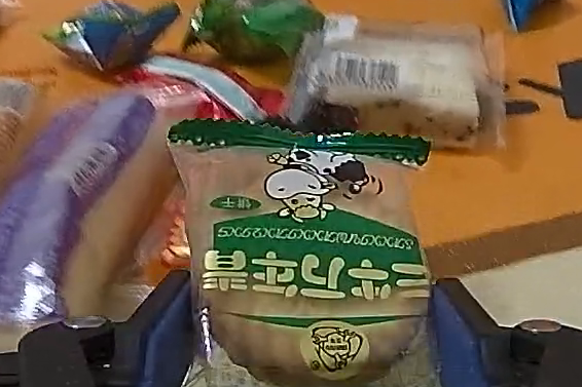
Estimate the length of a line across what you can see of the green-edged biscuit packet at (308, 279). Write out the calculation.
Physical size ≈ 4.2 cm
Opposite edges: (194, 279), (430, 279)
Size in pixels = 430 - 194 = 236 px
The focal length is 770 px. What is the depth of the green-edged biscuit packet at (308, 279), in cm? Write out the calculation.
Distance = focal length × physical size / size in pixels = 770 × 4.2 / 236 = 13.7 cm
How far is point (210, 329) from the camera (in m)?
0.13
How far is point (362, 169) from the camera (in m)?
0.15
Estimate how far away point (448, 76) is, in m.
0.27
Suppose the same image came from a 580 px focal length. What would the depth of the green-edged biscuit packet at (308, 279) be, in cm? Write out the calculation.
Distance = focal length × physical size / size in pixels = 580 × 4.2 / 236 = 10.3 cm
